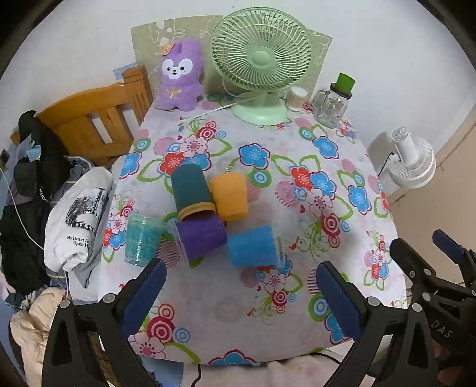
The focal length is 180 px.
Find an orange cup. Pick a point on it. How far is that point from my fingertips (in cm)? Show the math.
Where the fingertips would meet: pixel (239, 255), depth ≈ 13.1 cm
Orange cup: pixel (229, 196), depth ≈ 30.9 cm
Forward = object depth − fingertip depth = 30.9 − 13.1 = 17.8 cm
Right of the fingertips ≈ -1.6 cm
Down from the fingertips ≈ -5.3 cm
Distance = √(forward² + right² + down²) = √(17.8² + (-1.6)² + (-5.3)²) = 18.6 cm
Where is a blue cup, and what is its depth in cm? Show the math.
Position in the image: (252, 245)
Opposite edges: (227, 246), (277, 246)
Size in the image = 277 − 227 = 50 px
True size ≈ 7.6 cm
Depth = focal length × true size ÷ size in the image = 180 × 7.6 ÷ 50 = 27.4 cm
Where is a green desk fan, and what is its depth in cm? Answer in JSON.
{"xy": [261, 65], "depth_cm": 28.2}
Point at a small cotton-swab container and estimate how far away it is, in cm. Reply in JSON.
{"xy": [295, 98], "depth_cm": 48.7}
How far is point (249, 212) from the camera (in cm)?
35.8
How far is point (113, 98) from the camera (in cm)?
43.2
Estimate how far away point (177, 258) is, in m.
0.31
